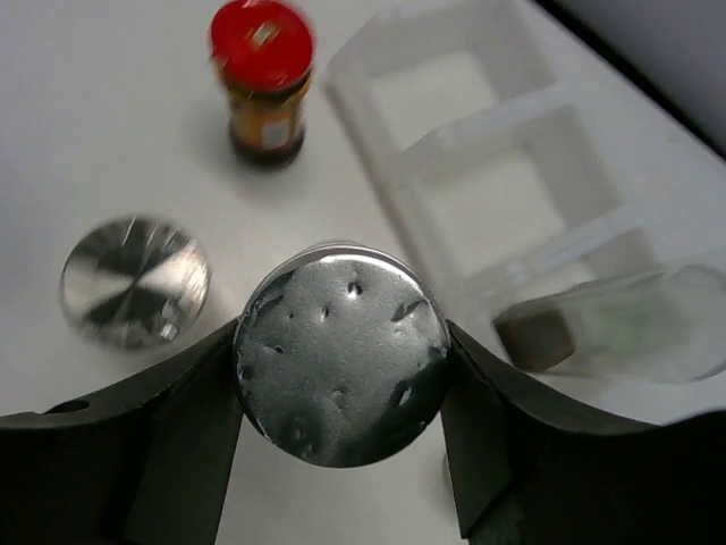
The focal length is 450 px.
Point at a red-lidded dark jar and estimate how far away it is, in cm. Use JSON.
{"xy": [263, 44], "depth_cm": 27.5}
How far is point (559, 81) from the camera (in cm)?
38.5
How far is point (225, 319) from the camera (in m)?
0.369
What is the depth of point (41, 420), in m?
0.064
